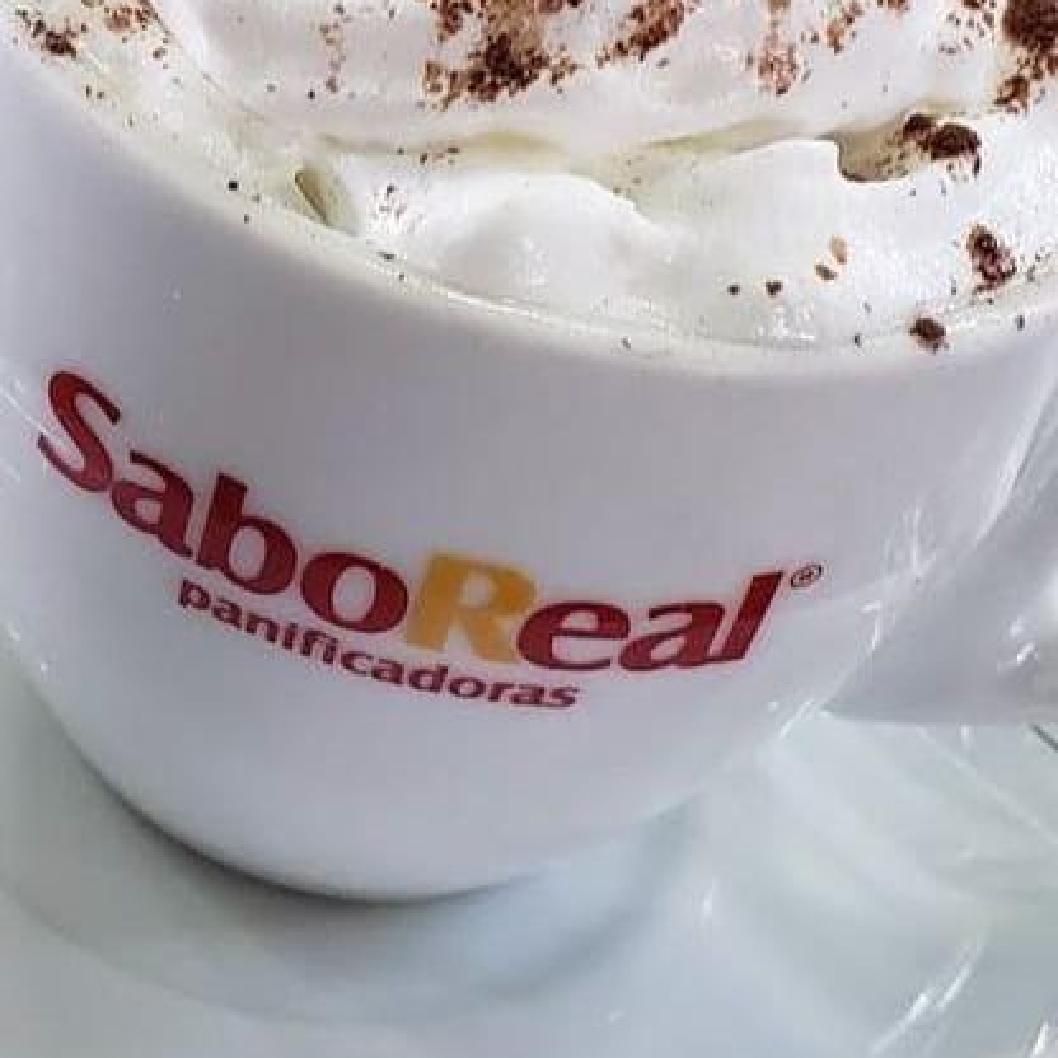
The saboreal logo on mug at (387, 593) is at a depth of 23.2cm.
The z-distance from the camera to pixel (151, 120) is 22.6cm.
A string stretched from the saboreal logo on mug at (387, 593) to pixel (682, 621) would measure 1.9cm.
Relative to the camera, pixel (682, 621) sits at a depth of 23.4cm.
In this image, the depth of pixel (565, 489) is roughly 22.4cm.
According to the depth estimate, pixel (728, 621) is 23.5cm from the camera.
